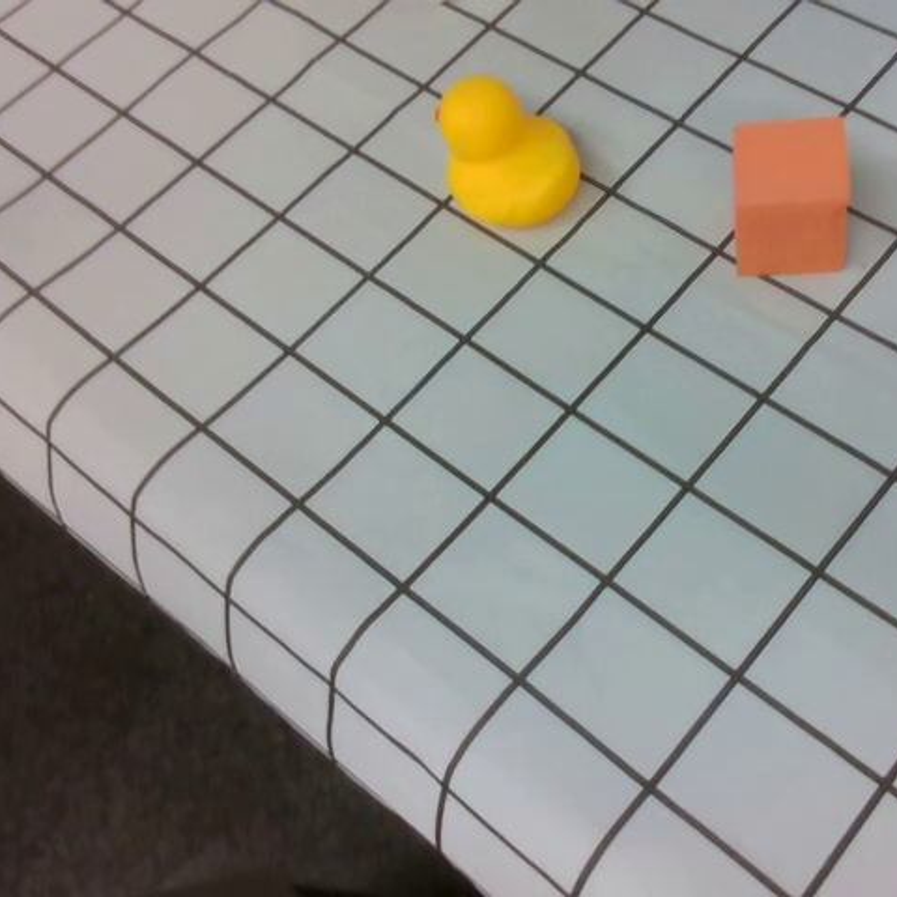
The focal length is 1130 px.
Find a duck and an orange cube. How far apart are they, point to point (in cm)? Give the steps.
Duck: at (514, 159), depth ≈ 39.7 cm
Orange cube: at (789, 163), depth ≈ 36.1 cm
Difference across the image ≈ 9.0 cm
Depth difference = 39.7 - 36.1 = 3.6 cm
Straight-line distance = sqrt(difference across the image^2 + depth difference^2) = sqrt(9.0^2 + 3.6^2) = 9.7 cm
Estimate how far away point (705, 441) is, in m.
0.359
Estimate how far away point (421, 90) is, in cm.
45.0
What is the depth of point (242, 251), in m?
0.421
